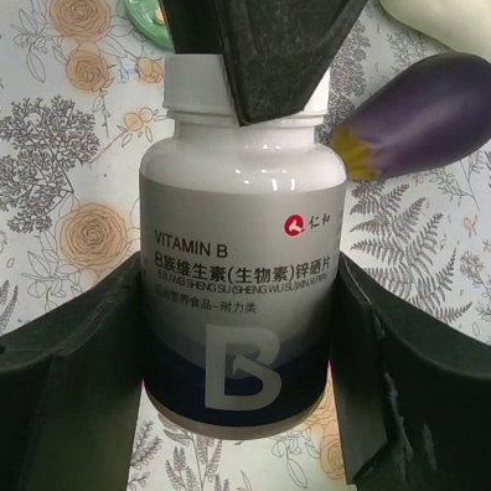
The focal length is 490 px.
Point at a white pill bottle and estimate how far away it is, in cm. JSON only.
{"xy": [242, 202], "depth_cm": 9.9}
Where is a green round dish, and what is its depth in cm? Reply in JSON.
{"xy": [140, 1], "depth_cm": 32.2}
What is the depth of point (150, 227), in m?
0.111
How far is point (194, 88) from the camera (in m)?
0.101
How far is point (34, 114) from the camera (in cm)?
28.9
